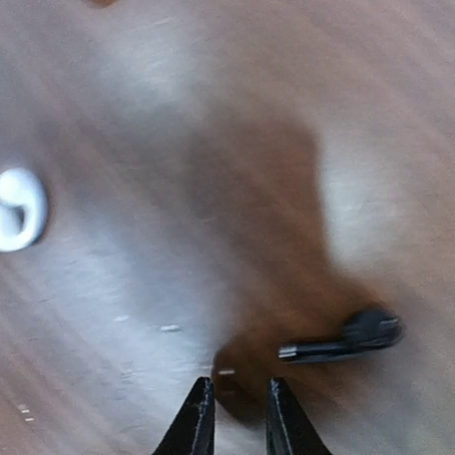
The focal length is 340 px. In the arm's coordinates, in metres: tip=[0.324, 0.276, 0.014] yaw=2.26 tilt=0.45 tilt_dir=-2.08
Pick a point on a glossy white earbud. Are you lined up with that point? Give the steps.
Glossy white earbud: pixel (17, 190)
Where the gripper would land: (241, 390)
Offset right in the picture ≈ -0.072 m
Offset up in the picture ≈ 0.063 m
Picture right, in the arm's axes = (cos(yaw), sin(yaw)) = (cos(2.26), sin(2.26)) = (-0.636, 0.772)
Picture up, in the arm's axes = (-sin(yaw), cos(yaw)) = (-0.772, -0.636)
Move = offset right × picture right + offset up × picture up = -0.072 × (-0.636, 0.772) + 0.063 × (-0.772, -0.636) = (-0.003, -0.096) m
Goal = tip + move = (0.324, 0.276) + (-0.003, -0.096) = (0.321, 0.180) m
Distance to move = √((-0.003)² + (-0.096)²) = 0.096 m
Lined up (within 0.02 m)? 0.096 ≥ 0.02, so no
